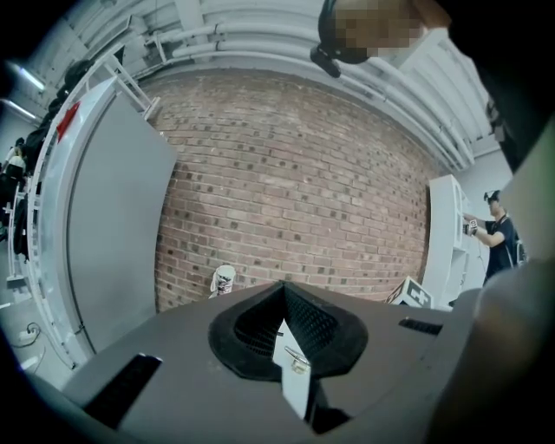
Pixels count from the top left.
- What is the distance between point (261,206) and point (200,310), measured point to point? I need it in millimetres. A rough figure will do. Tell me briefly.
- ~655 mm
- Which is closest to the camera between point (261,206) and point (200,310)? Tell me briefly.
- Point (200,310) is nearer the lens.
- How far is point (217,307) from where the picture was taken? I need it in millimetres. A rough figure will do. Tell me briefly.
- Roughly 66 mm.
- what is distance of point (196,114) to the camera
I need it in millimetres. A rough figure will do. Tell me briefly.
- It's about 677 mm away.
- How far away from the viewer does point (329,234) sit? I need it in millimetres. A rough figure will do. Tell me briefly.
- Close to 741 mm.
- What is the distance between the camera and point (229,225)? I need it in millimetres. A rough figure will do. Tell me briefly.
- 677 mm, roughly.
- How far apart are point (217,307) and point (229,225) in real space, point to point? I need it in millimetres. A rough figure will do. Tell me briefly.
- About 655 mm, straight-line.
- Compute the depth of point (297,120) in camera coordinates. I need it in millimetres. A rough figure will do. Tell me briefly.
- About 760 mm.
